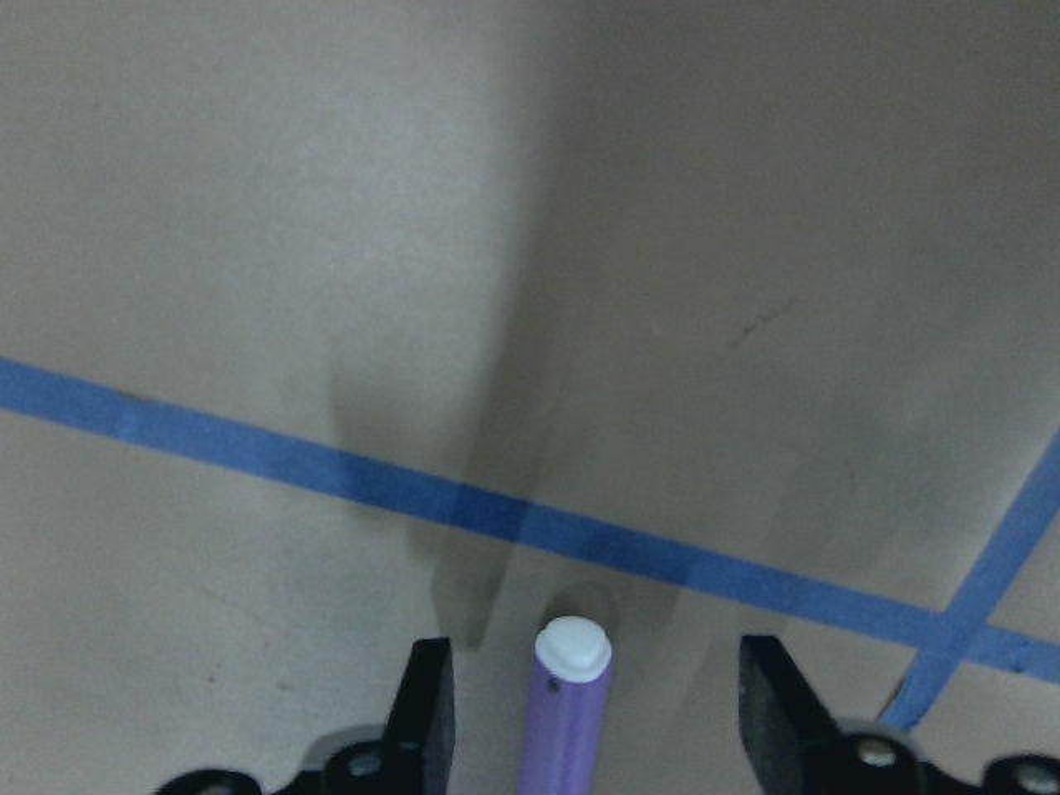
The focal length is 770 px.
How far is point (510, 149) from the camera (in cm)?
12.2
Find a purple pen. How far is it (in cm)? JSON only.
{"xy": [572, 650], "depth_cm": 15.1}
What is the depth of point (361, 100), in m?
0.119
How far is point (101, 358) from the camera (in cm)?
13.4
